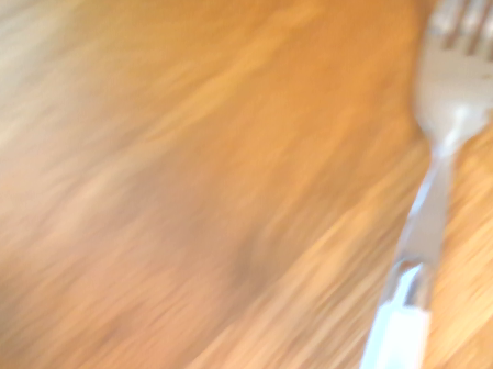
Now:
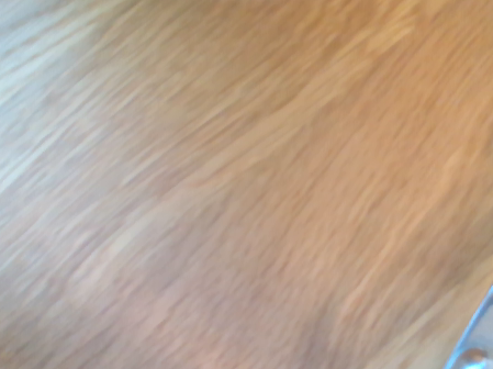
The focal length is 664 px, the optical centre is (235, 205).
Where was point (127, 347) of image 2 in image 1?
[97, 272]
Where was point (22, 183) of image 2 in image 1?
[8, 146]
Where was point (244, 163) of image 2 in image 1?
[187, 121]
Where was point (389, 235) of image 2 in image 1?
[305, 173]
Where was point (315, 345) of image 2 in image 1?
[248, 263]
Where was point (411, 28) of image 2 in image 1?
[318, 7]
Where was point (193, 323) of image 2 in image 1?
[150, 251]
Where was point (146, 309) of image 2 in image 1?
[111, 241]
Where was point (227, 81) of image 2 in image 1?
[171, 57]
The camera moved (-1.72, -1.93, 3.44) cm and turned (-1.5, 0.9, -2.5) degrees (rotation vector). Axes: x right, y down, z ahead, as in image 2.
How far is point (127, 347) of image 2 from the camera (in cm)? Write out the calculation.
In image 1: (97, 272)
Lens distortion: small
With the camera's turn undone = (97, 272) rotated by (1.5, -0.9, 2.5) degrees = (84, 248)
Disparity in y = 248 − 347 = -99 px
Pixels from centre = 248 − 205 = 43 px
Depth = (focal length × move down − pixels from centre × move ahead) ÷ disparity = (664 × (-1.93) − 43 × 3.44) ÷ (-99) = (-1281.52 − 147.92) ÷ (-99) = -1429.44 ÷ (-99) = 14.4 cm
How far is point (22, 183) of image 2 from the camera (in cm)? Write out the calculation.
In image 1: (8, 146)
Lens distortion: small
With the camera's turn undone = (8, 146) rotated by (1.5, -0.9, 2.5) degrees = (-1, 118)
Disparity in y = 118 − 183 = -65 px
Pixels from centre = 118 − 205 = -87 px
Depth = (focal length × move down − pixels from centre × move ahead) ÷ disparity = (664 × (-1.93) − (-87) × 3.44) ÷ (-65) = (-1281.52 − (-299.28)) ÷ (-65) = -982.24 ÷ (-65) = 15.1 cm
